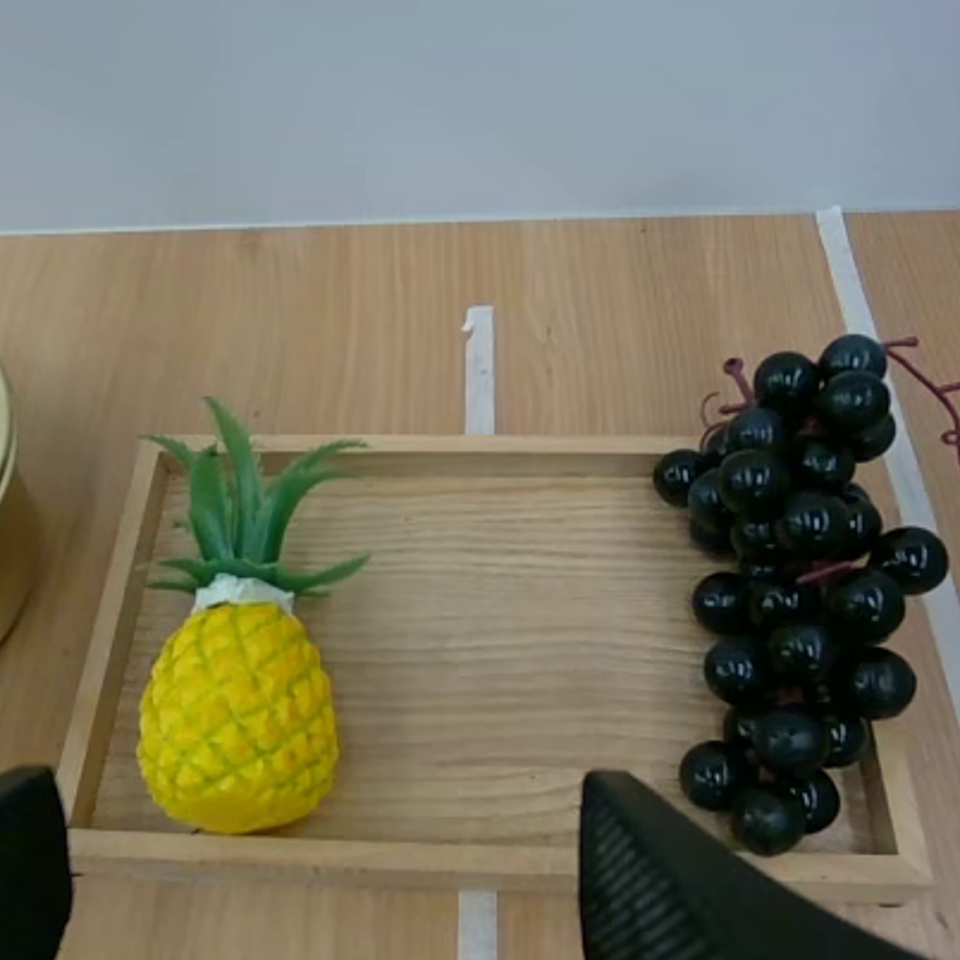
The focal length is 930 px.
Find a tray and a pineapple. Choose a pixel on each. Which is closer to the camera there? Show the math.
Tray: pixel (512, 645), depth ~ 31.9 cm
Pineapple: pixel (237, 715), depth ~ 25.1 cm
Depths: 25.1 < 31.9
Closer: pineapple
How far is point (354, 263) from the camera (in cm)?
43.4
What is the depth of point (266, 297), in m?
0.426
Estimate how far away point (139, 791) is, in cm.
30.0
